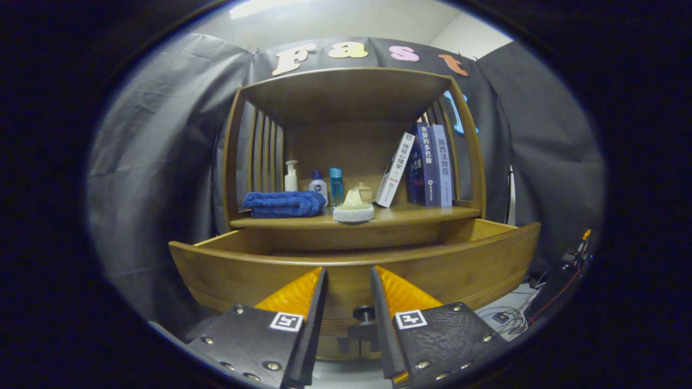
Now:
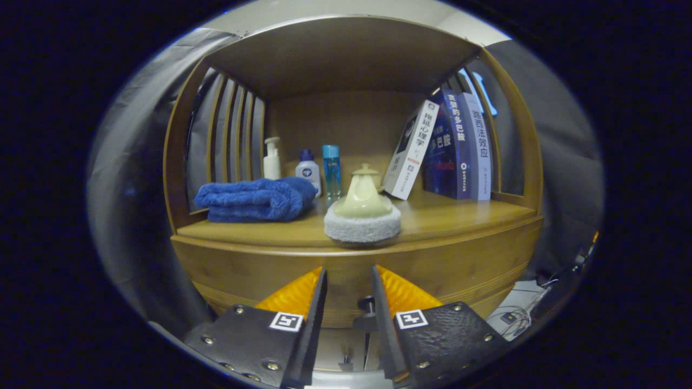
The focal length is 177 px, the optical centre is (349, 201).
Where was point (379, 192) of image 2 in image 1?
[371, 202]
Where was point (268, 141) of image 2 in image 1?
[288, 163]
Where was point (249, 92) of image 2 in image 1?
[272, 121]
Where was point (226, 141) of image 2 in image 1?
[260, 162]
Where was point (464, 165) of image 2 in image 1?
[430, 181]
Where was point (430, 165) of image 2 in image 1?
[409, 182]
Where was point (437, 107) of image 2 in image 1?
[413, 137]
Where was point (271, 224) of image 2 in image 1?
[299, 218]
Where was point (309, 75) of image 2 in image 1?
[319, 112]
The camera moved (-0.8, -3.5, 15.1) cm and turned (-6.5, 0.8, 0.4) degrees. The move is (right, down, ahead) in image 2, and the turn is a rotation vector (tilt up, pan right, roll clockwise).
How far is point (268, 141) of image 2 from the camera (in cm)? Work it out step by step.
Same point in image 1: (288, 163)
Lens distortion: too large to triangulate
Depth ≈ 39.6 cm
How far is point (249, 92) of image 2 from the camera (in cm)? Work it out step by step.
Same point in image 1: (272, 121)
Lens distortion: too large to triangulate
Depth ≈ 32.9 cm
